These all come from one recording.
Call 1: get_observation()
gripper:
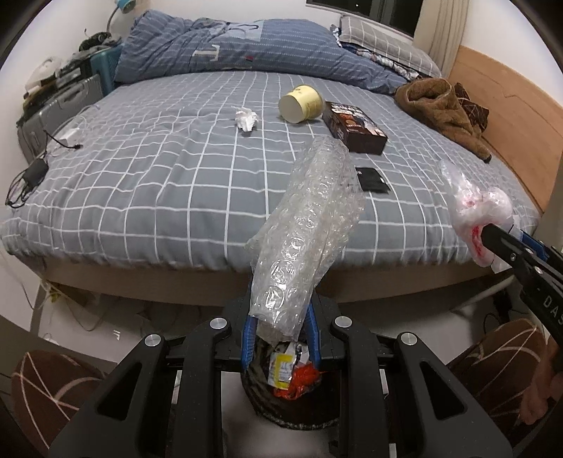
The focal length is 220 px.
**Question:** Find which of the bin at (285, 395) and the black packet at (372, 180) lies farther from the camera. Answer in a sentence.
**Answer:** Given the bin at (285, 395) and the black packet at (372, 180), the farther one from the lens is the bin.

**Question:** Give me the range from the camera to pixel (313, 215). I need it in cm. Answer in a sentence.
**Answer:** The estimated depth of pixel (313, 215) from the camera is 10.5 cm.

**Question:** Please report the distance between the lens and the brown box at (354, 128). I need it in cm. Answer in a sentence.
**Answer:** The brown box at (354, 128) appears at a camera distance of 34.5 cm.

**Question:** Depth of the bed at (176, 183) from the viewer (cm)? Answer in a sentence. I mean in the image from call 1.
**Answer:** In camera coordinates, the bed at (176, 183) has a depth of 26.1 cm.

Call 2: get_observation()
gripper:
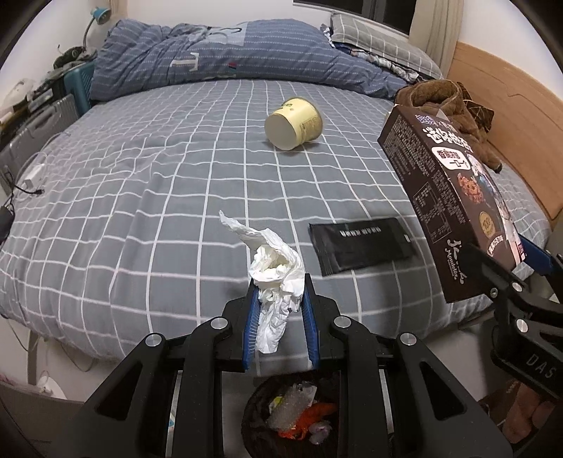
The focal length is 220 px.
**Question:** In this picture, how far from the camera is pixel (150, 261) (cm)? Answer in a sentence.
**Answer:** Along the camera's viewing axis, pixel (150, 261) is 18.2 cm out.

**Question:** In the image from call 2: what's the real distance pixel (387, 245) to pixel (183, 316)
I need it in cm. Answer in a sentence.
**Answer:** The segment joining pixel (387, 245) and pixel (183, 316) has a length of 21.5 cm.

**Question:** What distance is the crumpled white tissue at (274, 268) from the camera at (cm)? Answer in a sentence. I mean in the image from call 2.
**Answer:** The crumpled white tissue at (274, 268) sits 10.8 cm from the camera.

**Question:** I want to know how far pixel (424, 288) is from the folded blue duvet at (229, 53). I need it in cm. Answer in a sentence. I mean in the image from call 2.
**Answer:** The Euclidean distance from pixel (424, 288) to the folded blue duvet at (229, 53) measures 94.7 cm.

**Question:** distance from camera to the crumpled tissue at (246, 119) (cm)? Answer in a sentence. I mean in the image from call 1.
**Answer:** Relative to the camera, the crumpled tissue at (246, 119) sits at a depth of 36.2 cm.

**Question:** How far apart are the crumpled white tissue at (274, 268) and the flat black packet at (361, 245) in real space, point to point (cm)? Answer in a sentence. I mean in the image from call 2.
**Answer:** Measured point to point, the crumpled white tissue at (274, 268) and the flat black packet at (361, 245) are 13.9 cm apart.

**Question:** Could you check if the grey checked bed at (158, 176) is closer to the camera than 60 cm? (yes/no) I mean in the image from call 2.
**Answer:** yes

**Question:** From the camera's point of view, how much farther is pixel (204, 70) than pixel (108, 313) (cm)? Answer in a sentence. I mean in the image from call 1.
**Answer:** The range offset of pixel (204, 70) beyond pixel (108, 313) is 18.8 cm.

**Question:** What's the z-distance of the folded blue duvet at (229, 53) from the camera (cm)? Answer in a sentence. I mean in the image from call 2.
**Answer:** The distance between the camera and the folded blue duvet at (229, 53) comes out to 62.1 cm.

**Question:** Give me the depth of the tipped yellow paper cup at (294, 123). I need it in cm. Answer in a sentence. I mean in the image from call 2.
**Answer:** Along the camera's viewing axis, the tipped yellow paper cup at (294, 123) is 28.9 cm out.

